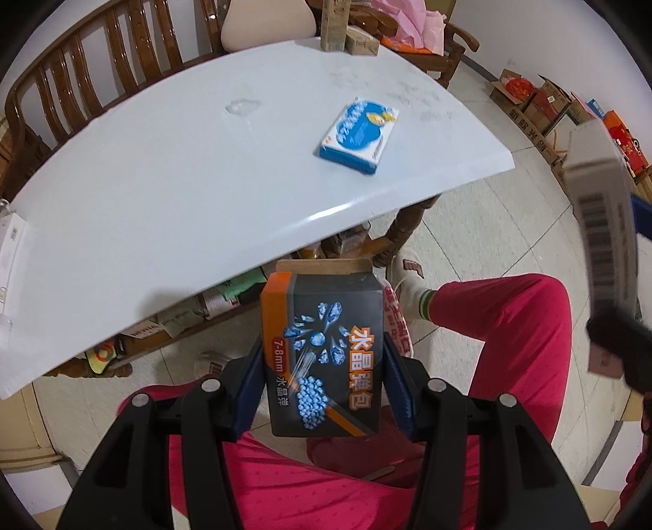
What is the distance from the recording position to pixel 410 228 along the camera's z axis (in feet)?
1.764

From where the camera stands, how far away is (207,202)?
21.8 centimetres

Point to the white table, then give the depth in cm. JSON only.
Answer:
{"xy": [163, 195], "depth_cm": 21.9}

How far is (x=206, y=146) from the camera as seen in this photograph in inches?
9.54

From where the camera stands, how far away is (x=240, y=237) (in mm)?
209

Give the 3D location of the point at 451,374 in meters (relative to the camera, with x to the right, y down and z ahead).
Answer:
(0.406, 0.320, 0.676)

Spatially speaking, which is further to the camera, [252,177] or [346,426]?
[252,177]

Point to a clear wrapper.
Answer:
[243, 107]

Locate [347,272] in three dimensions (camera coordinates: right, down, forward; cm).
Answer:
(1.1, -0.1, 12.1)

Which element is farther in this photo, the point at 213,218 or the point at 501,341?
the point at 501,341

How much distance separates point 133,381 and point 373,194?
0.881m

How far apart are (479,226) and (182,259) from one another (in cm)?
101.3

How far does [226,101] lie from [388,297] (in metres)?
0.476

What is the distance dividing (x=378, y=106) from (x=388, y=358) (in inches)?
11.15

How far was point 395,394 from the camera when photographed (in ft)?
0.279

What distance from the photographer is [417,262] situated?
0.715 metres

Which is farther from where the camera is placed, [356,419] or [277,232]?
[277,232]

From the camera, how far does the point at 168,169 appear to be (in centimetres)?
23.0

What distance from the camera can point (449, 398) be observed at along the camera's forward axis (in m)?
0.067
